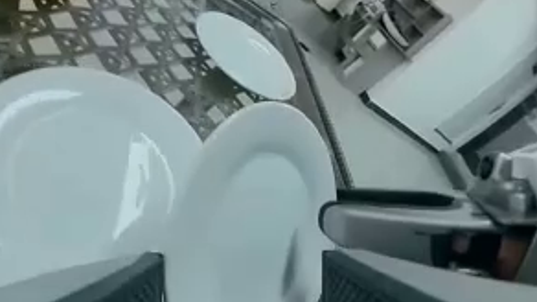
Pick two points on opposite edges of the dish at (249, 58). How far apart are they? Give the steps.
Actual size ≈ 15.5 cm
Opposite edges: (201, 17), (291, 96)
Size in the image = √((291 − 201)² + (96 − 17)²) = 120 px
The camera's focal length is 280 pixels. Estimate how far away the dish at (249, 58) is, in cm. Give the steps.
Depth = focal length × actual size ÷ size in the image = 280 × 15.5 ÷ 120 = 36.2 cm
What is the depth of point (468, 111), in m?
3.445
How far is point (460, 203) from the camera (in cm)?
15.5
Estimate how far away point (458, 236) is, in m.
0.120
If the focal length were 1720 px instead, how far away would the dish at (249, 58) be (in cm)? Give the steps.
Depth = focal length × actual size ÷ size in the image = 1720 × 15.5 ÷ 120 = 222.2 cm
